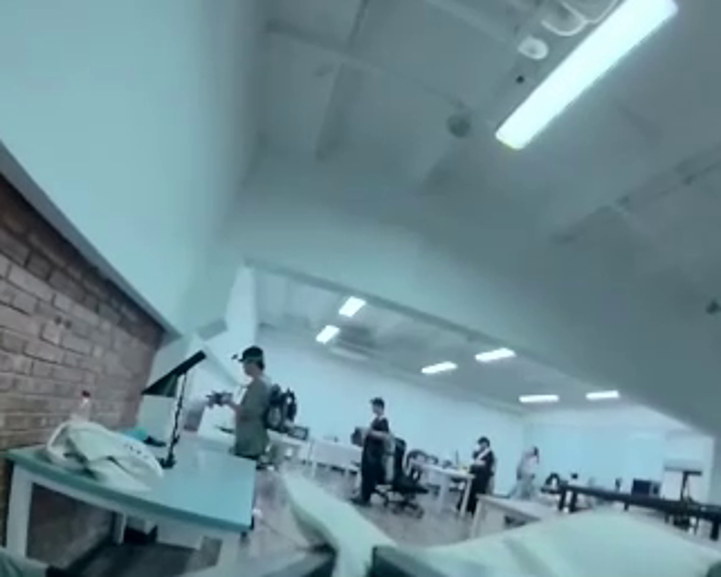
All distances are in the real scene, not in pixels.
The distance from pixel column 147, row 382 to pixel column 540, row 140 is 10.6 feet.
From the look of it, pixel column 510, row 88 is 6.4 feet from the camera.
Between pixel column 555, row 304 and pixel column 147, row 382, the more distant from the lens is pixel column 555, row 304.
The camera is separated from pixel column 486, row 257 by 10.0 feet.
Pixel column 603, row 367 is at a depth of 10.4 feet.
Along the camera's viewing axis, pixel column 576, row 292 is 10.8 feet out.
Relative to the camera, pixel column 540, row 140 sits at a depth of 7.9 feet.
